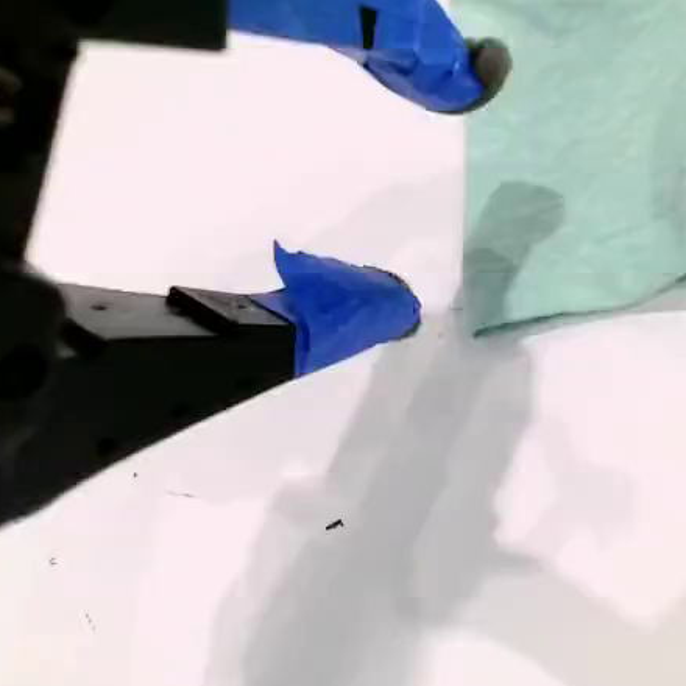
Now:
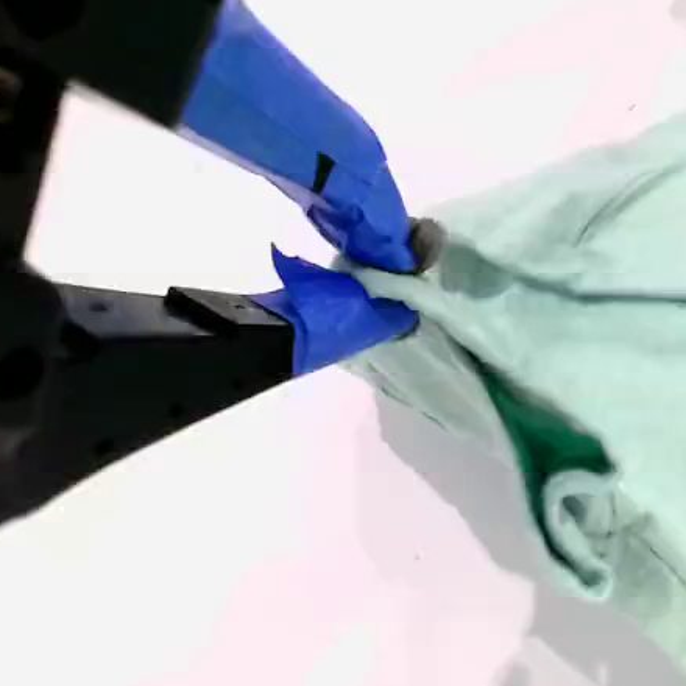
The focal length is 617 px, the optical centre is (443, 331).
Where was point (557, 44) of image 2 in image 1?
out of view
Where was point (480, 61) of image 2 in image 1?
out of view
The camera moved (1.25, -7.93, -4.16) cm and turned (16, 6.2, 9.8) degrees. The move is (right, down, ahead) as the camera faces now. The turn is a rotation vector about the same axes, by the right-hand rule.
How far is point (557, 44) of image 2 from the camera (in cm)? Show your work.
Same point in image 1: out of view, so can't triangulate
Depth by eye: about 22.2 cm
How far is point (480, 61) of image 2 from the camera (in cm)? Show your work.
Same point in image 1: out of view, so can't triangulate
Depth by eye: about 24.7 cm
